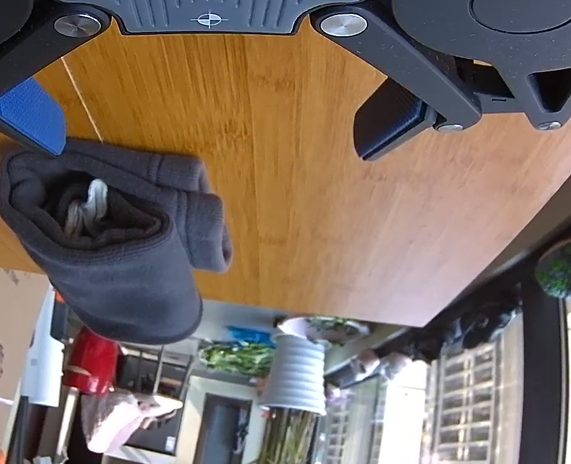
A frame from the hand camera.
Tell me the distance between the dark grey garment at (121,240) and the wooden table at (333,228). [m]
0.147 metres
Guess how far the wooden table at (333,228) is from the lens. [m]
0.311 metres
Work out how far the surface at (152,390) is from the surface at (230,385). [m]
0.942 metres
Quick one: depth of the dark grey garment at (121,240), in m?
0.221 metres
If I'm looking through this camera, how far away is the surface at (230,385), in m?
3.754 metres
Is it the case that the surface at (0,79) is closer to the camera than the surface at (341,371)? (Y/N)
Y
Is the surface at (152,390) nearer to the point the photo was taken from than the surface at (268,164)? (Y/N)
N
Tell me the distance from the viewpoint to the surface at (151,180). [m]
0.241 metres
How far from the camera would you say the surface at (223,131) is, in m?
0.232 metres
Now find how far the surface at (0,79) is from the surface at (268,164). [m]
0.189 metres
